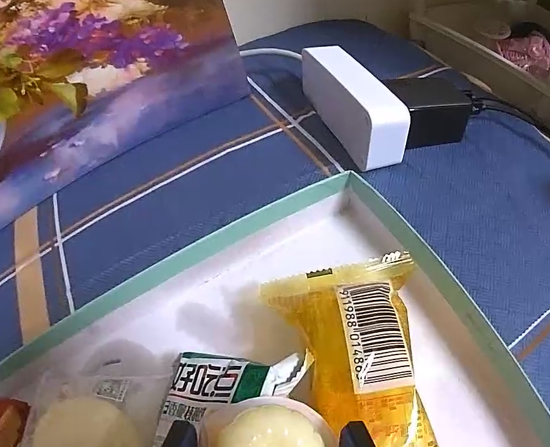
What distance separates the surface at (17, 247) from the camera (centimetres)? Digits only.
27.3
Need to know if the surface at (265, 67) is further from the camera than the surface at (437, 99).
yes
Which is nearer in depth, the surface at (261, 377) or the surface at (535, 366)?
surface at (261, 377)
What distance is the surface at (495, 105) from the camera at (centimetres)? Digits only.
27.6
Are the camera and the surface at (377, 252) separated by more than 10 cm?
yes
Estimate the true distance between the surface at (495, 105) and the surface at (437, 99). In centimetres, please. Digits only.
7.2
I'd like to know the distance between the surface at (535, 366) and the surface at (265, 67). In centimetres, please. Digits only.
33.3
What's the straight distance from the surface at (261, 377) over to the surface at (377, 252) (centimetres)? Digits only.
11.2
